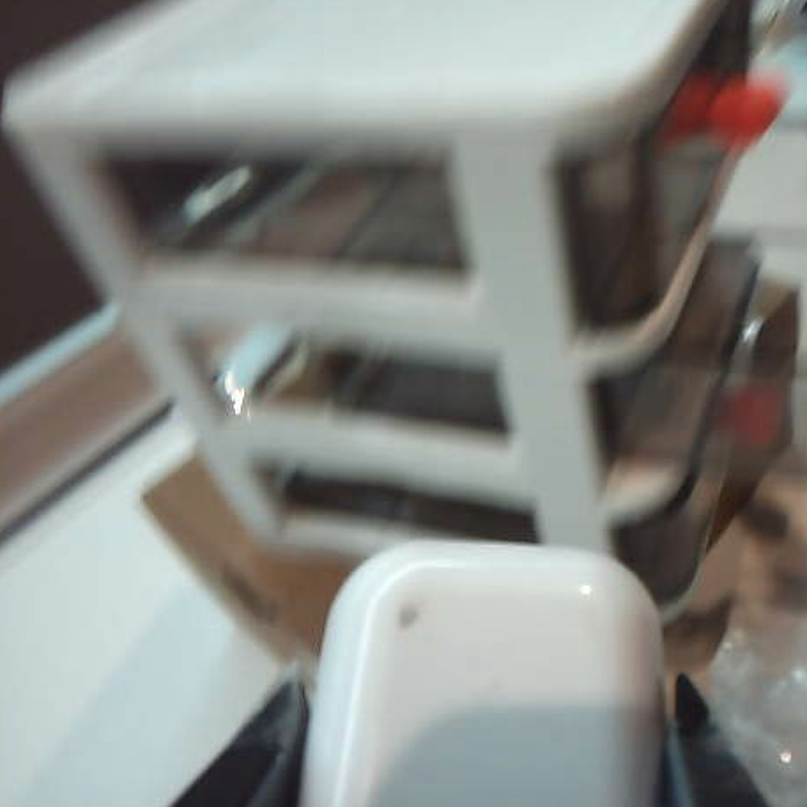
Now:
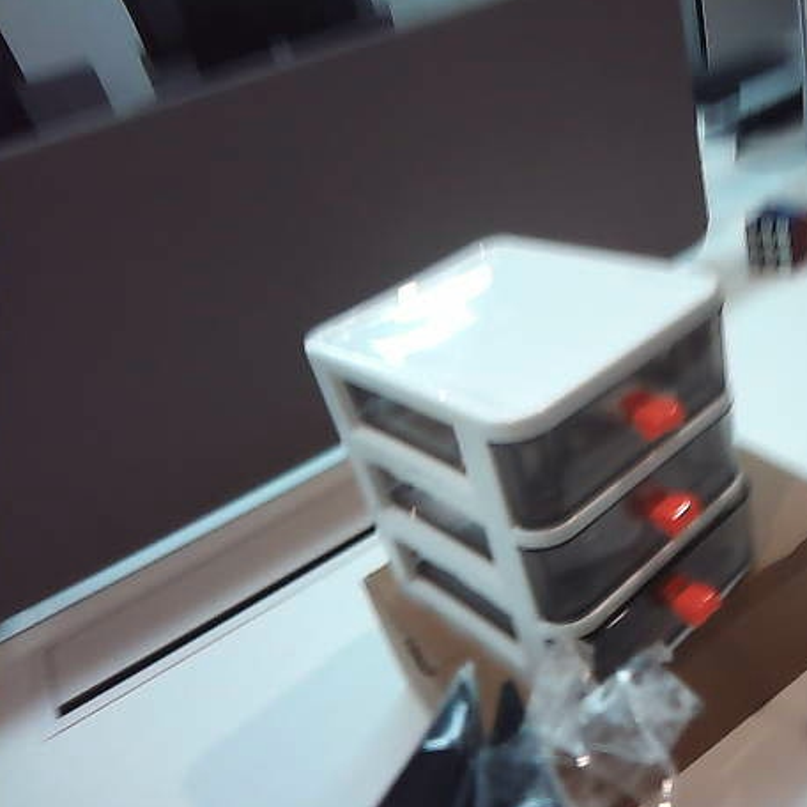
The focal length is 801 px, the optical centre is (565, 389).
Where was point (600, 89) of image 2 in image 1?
out of view
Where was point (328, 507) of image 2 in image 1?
[81, 408]
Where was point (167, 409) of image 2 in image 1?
out of view
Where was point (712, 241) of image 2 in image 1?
hidden
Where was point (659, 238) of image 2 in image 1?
hidden
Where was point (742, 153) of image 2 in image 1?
out of view
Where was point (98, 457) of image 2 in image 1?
out of view
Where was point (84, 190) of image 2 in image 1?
out of view
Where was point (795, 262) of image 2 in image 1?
hidden
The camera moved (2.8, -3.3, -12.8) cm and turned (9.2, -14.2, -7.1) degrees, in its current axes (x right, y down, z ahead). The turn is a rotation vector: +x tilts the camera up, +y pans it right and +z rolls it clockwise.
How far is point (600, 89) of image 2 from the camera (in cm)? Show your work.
Same point in image 1: out of view, so can't triangulate
Estimated depth ≈ 82.8 cm
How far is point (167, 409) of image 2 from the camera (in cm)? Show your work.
Same point in image 1: out of view, so can't triangulate
Estimated depth ≈ 67.2 cm
